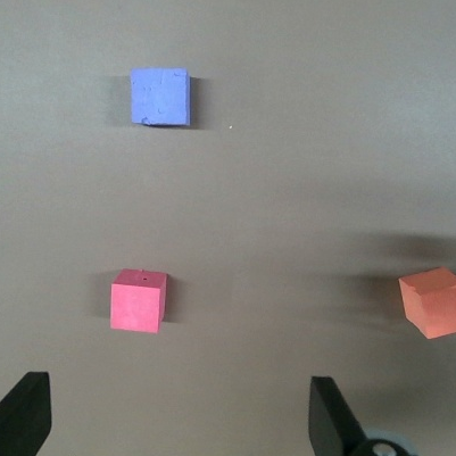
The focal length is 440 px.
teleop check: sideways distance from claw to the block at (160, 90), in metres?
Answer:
Left by 0.042 m.
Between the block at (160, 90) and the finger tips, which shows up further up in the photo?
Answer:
The block at (160, 90).
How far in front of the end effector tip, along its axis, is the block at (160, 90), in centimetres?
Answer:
Approximately 33.7 cm.
